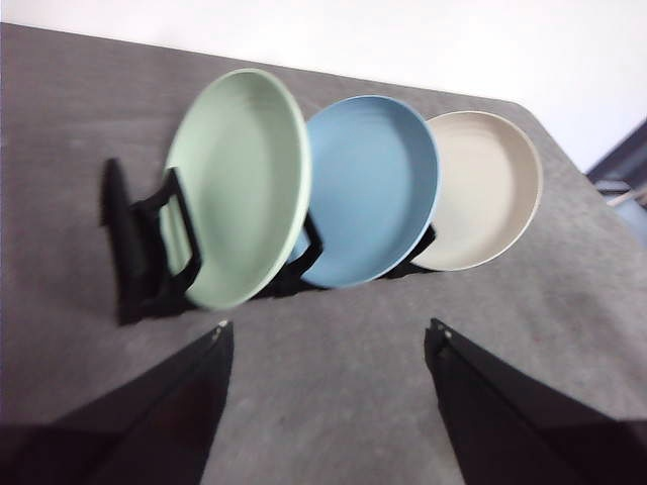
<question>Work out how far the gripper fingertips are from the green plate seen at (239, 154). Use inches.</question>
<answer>About 12.6 inches.</answer>
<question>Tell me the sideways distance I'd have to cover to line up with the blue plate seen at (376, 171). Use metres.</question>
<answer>Right: 0.047 metres.</answer>
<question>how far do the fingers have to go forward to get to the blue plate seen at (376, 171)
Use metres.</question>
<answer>About 0.358 metres.</answer>
